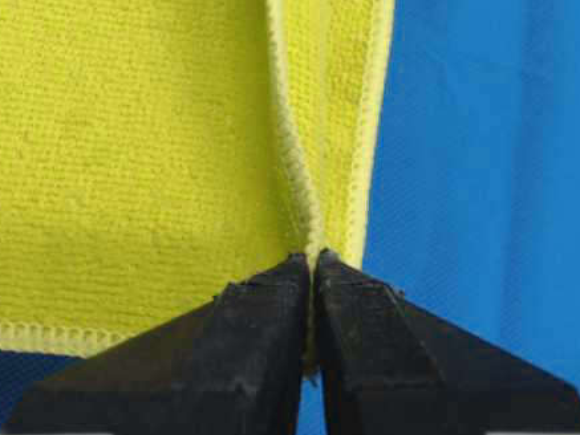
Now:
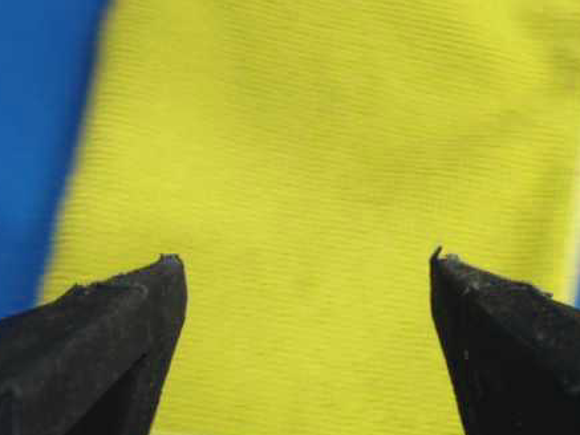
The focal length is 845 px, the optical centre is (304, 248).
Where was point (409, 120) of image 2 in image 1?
out of view
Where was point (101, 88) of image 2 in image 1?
out of view
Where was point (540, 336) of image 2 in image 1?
on the gripper
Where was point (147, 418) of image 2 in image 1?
on the gripper
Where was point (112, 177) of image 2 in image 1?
out of view
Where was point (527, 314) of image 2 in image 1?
on the gripper
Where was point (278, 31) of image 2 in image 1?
out of view
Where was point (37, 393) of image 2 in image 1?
on the gripper
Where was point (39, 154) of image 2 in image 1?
out of view
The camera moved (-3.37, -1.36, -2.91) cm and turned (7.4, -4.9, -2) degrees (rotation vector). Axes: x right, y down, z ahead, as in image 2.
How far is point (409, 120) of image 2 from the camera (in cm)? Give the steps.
Match in image 1: out of view, so can't triangulate
Depth by eye ≈ 24.7 cm
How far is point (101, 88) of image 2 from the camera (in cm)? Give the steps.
Match in image 1: out of view, so can't triangulate
Depth by eye ≈ 23.7 cm
